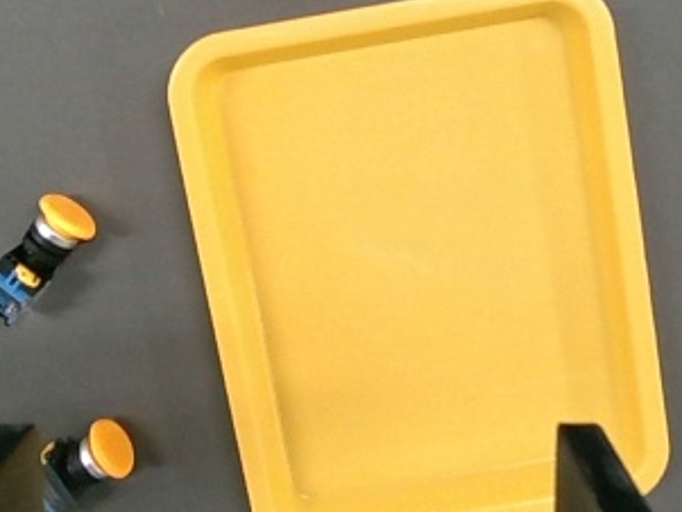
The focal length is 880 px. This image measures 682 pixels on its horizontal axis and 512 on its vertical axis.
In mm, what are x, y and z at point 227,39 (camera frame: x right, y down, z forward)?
(-66, -126, 500)

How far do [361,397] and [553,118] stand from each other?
21.7 centimetres

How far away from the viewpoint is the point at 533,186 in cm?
55.1

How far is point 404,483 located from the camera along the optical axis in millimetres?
599

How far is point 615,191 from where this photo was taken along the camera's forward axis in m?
0.52

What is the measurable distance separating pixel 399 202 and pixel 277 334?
0.380 feet

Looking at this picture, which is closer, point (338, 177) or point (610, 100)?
point (610, 100)

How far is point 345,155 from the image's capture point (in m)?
0.55

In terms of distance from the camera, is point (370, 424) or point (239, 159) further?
point (370, 424)

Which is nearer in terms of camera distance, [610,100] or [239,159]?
[610,100]

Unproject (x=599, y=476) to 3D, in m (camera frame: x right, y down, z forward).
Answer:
(0.038, 0.032, 0.133)

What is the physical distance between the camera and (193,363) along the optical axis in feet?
1.91

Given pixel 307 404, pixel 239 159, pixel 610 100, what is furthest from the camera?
pixel 307 404

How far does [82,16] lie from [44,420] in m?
0.27

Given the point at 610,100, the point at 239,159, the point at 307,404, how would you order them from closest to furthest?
the point at 610,100, the point at 239,159, the point at 307,404

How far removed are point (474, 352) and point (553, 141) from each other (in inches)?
5.69

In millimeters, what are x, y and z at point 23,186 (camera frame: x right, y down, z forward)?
(-202, -44, 555)

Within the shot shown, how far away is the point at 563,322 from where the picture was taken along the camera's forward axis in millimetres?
573

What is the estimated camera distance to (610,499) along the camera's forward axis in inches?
5.00

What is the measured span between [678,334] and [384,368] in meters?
0.19

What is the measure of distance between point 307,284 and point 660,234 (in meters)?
0.23

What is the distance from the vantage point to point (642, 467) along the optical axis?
0.57 metres

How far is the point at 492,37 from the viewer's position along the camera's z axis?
52.8cm
